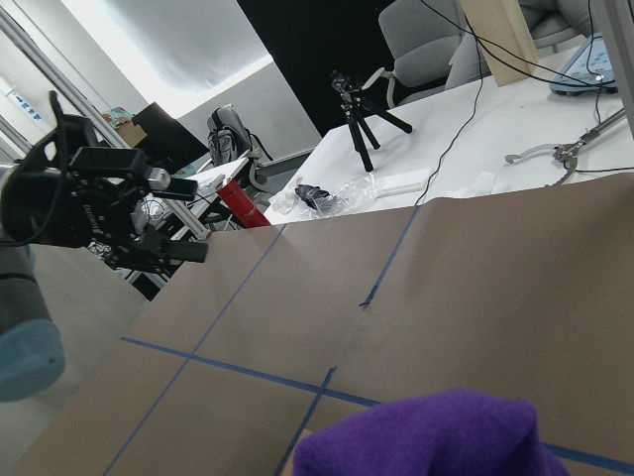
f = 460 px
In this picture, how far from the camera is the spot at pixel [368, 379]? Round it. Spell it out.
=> Sixty-four centimetres
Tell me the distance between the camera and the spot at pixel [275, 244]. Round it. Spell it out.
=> One hundred twelve centimetres
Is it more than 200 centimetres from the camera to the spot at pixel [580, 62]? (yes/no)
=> No
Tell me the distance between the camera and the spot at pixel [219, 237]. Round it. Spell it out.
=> One hundred thirty-eight centimetres
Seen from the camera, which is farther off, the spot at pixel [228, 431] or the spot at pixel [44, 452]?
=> The spot at pixel [44, 452]
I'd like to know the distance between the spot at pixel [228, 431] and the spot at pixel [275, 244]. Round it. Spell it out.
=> Forty-nine centimetres
